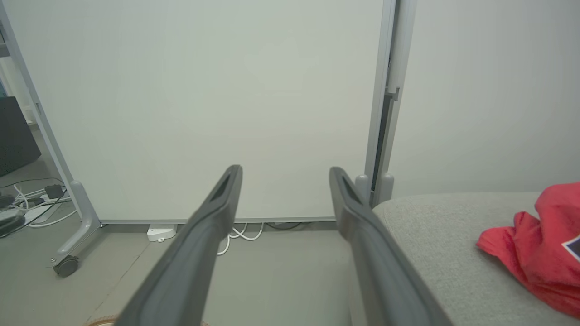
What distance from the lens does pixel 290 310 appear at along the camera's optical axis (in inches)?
22.28

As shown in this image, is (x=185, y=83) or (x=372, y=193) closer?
(x=185, y=83)

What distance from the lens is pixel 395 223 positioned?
35.5 cm

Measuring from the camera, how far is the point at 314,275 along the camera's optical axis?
65.8cm

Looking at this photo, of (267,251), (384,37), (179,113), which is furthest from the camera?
(267,251)

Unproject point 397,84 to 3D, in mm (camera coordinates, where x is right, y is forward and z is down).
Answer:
(289, 583, -204)

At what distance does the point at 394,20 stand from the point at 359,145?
0.329 meters

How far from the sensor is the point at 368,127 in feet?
2.079

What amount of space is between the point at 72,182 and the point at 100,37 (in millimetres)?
502

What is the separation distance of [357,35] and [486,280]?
1.759ft

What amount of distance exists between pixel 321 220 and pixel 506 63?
2.265 ft

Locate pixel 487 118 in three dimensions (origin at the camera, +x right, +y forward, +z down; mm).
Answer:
(572, 612, -123)

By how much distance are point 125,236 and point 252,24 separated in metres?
0.868

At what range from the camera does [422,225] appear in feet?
1.084

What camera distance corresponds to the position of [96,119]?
0.637 metres

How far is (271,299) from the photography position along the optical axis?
596 millimetres

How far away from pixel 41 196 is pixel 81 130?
2.537ft

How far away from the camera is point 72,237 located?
2.340 feet

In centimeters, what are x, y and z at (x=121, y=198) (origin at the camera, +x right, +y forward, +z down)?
(-57.9, 75.6, 12.9)

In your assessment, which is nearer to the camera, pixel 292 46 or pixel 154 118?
pixel 292 46

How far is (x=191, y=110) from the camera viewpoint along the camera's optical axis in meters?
0.621

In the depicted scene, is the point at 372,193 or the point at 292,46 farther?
the point at 372,193

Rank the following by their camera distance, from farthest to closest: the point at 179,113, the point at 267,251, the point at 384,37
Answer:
1. the point at 267,251
2. the point at 179,113
3. the point at 384,37
